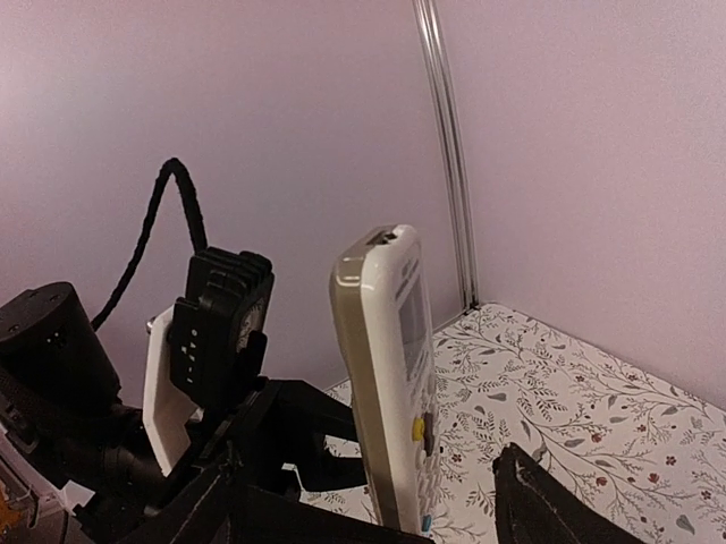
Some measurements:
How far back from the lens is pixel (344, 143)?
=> 63.6cm
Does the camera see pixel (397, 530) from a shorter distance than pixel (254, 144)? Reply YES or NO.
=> YES
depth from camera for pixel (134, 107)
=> 44.8cm
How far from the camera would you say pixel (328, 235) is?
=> 66.6cm
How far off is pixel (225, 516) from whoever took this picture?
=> 7.6cm
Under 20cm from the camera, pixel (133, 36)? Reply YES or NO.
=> NO
